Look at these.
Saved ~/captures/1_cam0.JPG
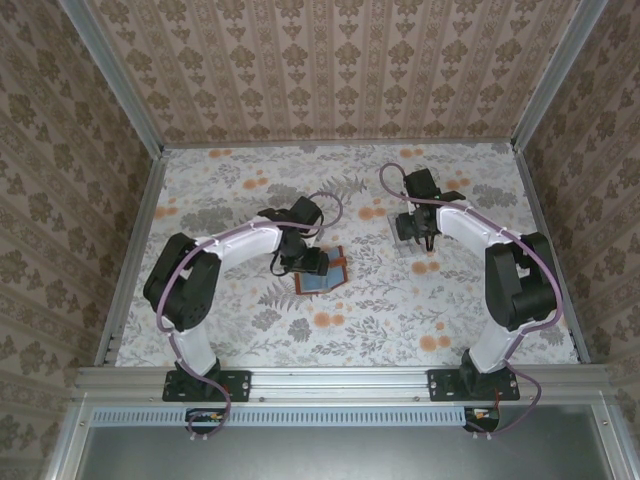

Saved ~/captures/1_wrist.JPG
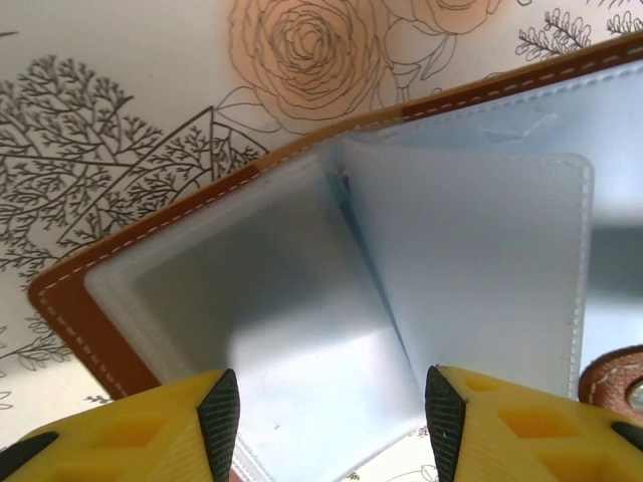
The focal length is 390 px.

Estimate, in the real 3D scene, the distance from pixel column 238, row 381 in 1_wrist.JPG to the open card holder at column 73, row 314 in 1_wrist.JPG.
1.6 inches.
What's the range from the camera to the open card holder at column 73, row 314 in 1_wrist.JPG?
3.4 inches.
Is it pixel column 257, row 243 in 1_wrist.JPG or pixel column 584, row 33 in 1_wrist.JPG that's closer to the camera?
Pixel column 257, row 243 in 1_wrist.JPG.
